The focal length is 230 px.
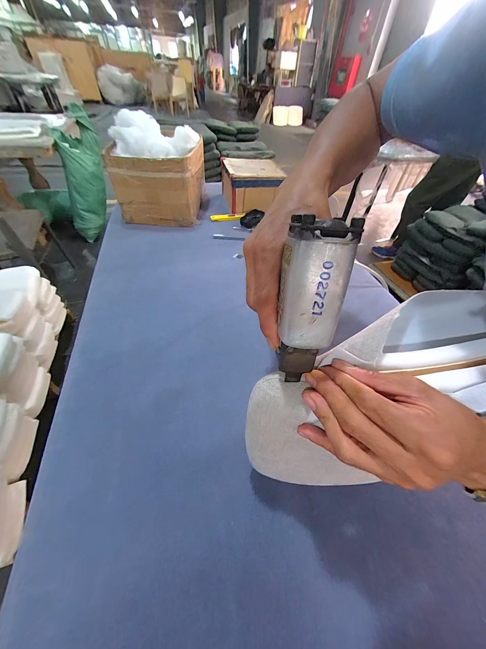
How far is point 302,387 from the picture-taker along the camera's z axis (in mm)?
208

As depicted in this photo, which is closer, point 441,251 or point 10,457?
point 10,457

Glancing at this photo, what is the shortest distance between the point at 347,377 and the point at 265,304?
0.294ft

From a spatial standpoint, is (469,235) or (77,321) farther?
(77,321)

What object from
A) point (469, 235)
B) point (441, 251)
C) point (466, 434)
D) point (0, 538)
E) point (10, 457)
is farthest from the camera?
point (441, 251)

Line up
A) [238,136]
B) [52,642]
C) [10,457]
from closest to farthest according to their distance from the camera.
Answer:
[52,642]
[10,457]
[238,136]

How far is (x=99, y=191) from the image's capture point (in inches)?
78.29

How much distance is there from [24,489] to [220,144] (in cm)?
253.5

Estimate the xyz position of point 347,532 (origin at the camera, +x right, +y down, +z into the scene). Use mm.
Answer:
(132, 261, 290)

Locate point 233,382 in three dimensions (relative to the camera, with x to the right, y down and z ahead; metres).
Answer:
(-0.018, 0.105, 0.415)

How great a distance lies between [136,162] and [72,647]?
34.71 inches

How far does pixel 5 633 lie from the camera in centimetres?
22.8

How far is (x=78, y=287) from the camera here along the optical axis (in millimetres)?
1780

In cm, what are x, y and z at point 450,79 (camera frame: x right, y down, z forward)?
(17.8, -21.0, 19.7)

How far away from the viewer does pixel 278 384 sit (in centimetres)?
20.9

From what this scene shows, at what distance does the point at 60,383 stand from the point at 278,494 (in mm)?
1277

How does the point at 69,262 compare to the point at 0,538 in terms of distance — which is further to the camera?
the point at 69,262

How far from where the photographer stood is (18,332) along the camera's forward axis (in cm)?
90.1

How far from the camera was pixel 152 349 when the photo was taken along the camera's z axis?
45.6 cm

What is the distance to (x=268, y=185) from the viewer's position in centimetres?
81.0

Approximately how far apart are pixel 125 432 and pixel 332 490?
311 millimetres

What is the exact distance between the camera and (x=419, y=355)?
233 millimetres

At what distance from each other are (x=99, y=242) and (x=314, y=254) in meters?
2.665
